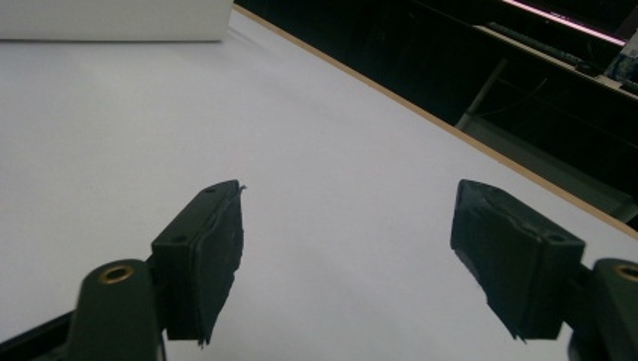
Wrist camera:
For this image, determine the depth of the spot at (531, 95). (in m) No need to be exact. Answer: 1.52 m
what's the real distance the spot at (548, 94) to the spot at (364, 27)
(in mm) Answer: 897 mm
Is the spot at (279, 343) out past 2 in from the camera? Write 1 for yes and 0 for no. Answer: 1
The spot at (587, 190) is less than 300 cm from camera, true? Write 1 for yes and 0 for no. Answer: 1
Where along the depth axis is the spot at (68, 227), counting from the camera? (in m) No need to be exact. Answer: 0.15 m
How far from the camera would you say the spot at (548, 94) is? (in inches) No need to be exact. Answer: 59 in
